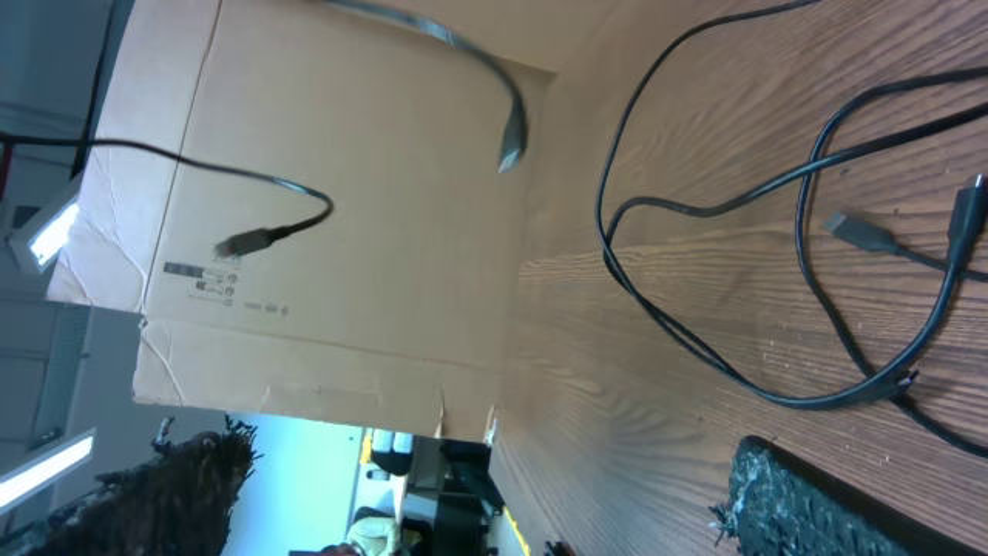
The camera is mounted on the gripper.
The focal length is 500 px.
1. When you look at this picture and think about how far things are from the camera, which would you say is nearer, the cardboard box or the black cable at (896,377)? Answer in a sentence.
Of the black cable at (896,377) and the cardboard box, the one nearer the lens is the black cable.
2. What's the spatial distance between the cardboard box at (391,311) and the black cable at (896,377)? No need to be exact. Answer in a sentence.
From the cardboard box at (391,311) to the black cable at (896,377) it is 818mm.
